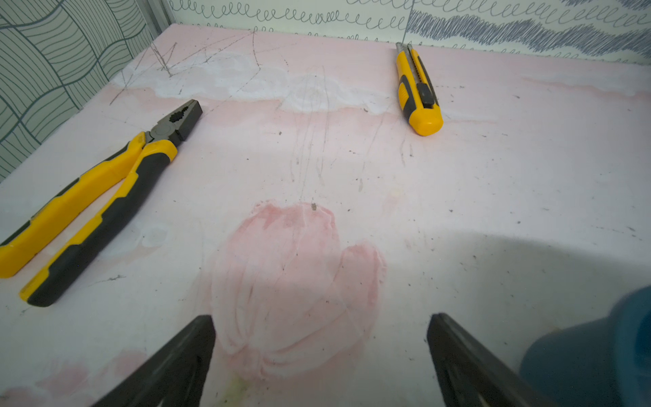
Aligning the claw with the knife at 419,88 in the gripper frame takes 10.1 cm to the right and 7.8 cm up.
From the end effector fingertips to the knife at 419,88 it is 23.5 cm.
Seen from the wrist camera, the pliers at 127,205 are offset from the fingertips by 13.9 cm to the left.
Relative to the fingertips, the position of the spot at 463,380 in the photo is lower.
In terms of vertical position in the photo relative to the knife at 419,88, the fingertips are further down.
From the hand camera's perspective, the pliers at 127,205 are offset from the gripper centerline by 1.1 cm up.
